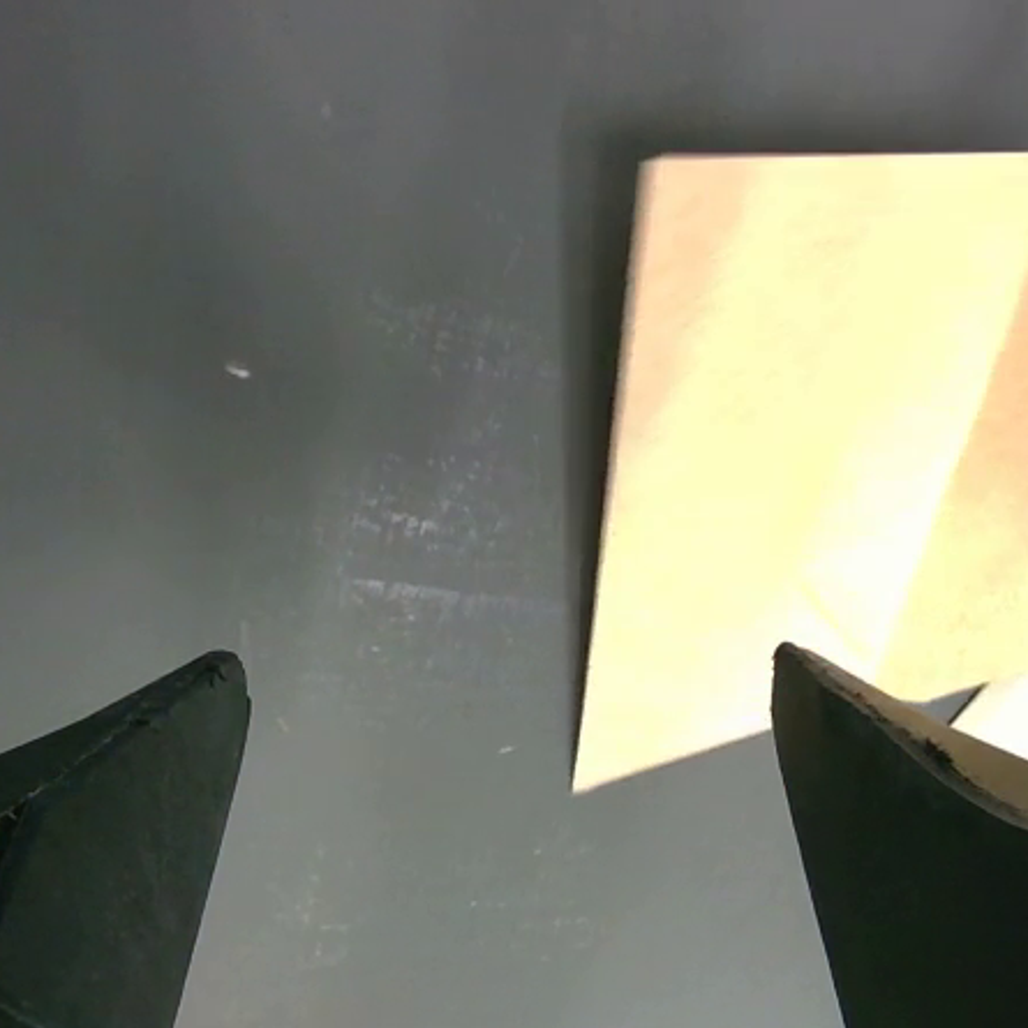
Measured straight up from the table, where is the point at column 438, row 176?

Measured up from the table, the point at column 438, row 176 is at 0.000 metres.

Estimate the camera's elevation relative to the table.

The lens's height over the table is 0.175 metres.

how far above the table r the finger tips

The fingertips are 0.059 metres off the table.

